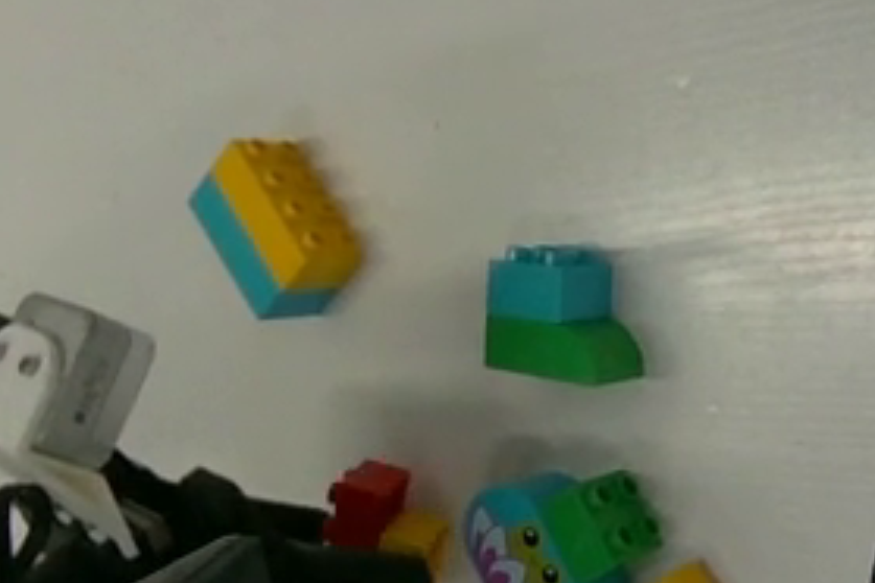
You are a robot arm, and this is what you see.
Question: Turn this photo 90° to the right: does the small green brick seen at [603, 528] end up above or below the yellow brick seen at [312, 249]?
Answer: below

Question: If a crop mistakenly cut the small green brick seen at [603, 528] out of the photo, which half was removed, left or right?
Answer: right

